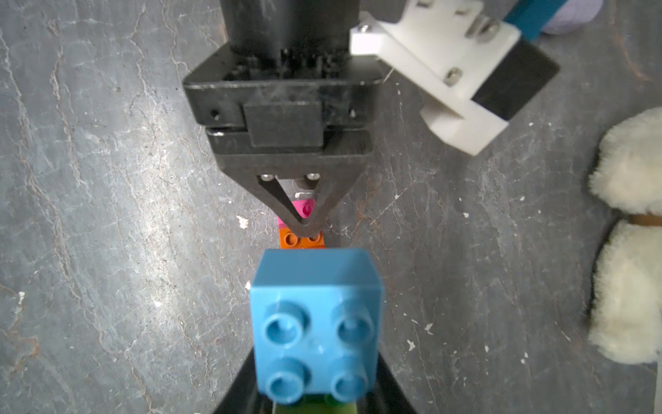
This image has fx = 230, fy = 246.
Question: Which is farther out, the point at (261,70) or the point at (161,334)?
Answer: point at (161,334)

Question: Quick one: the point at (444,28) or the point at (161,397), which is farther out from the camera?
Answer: point at (161,397)

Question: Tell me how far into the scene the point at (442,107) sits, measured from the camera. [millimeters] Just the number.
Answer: 112

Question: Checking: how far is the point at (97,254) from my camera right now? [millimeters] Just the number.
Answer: 178

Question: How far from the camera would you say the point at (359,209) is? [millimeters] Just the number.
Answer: 213

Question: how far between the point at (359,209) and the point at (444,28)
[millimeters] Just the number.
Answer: 138

